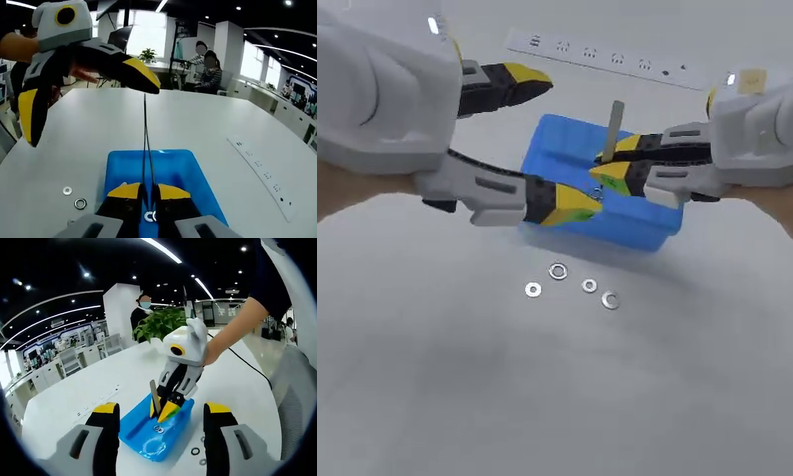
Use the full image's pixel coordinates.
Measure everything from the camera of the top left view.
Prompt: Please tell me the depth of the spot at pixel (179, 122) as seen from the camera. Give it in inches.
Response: The depth of the spot at pixel (179, 122) is 15.5 in.

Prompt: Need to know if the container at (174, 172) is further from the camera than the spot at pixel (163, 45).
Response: no

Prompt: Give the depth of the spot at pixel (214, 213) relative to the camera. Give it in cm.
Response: The depth of the spot at pixel (214, 213) is 11.2 cm.

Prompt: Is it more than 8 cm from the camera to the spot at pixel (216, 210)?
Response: yes

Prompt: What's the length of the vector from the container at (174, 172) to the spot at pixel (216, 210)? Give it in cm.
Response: A straight line from the container at (174, 172) to the spot at pixel (216, 210) would be 10.2 cm long.

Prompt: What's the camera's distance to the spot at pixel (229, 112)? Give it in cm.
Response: The spot at pixel (229, 112) has a depth from the camera of 53.9 cm.

